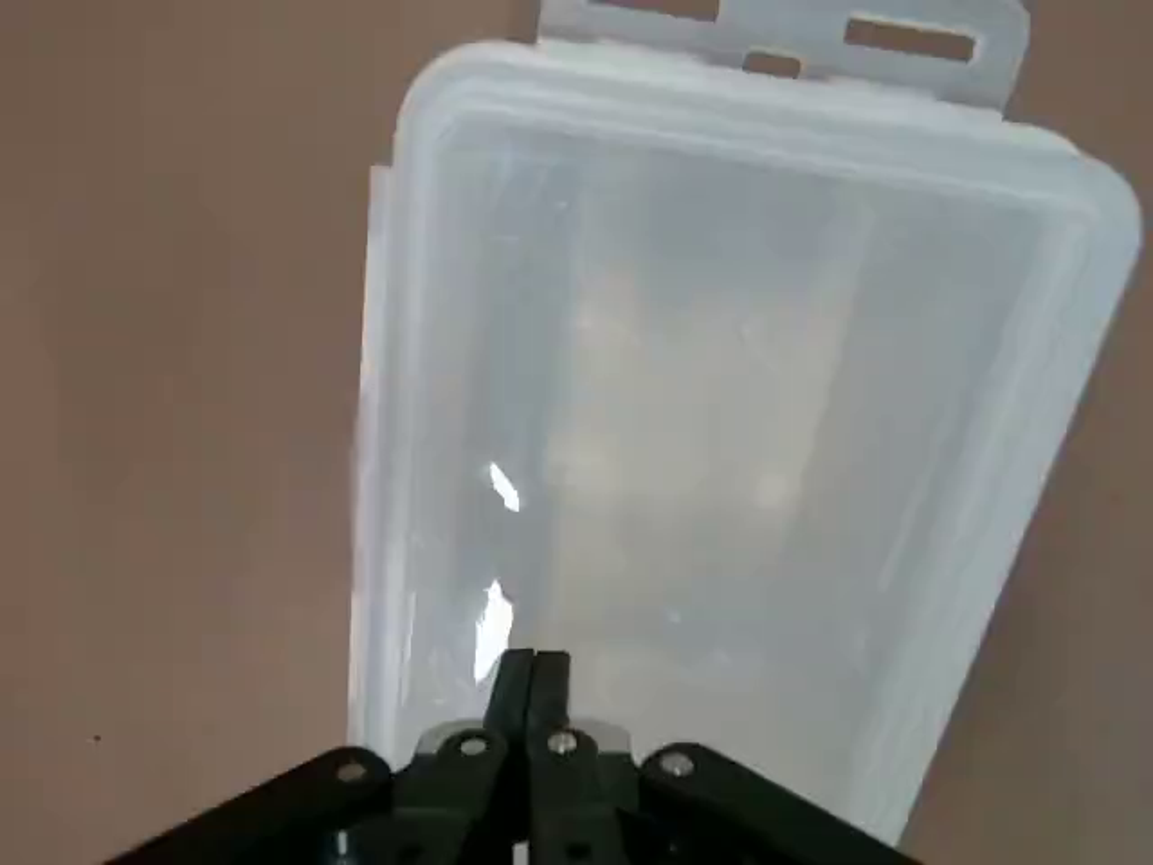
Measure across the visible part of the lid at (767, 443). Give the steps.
True size ≈ 16.7 cm
Edges: (364, 378), (1039, 487)
Apparent size = √((1039 - 364)² + (487 - 378)²) = 684 px
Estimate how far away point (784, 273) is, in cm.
24.8
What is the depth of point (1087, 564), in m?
0.293
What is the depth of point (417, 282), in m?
0.165
